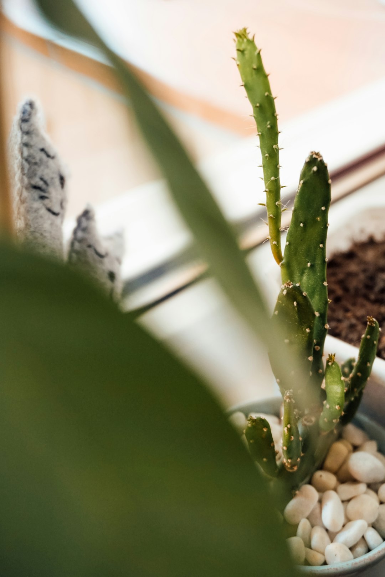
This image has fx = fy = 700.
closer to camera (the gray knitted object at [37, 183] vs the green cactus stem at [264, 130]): the green cactus stem
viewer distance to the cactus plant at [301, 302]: 0.305 meters
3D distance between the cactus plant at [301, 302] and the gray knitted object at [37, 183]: 0.162 meters
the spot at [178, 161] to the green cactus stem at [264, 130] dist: 0.071 meters
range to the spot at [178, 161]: 0.238 meters
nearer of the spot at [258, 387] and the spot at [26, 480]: the spot at [26, 480]
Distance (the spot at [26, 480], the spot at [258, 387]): 0.360 meters
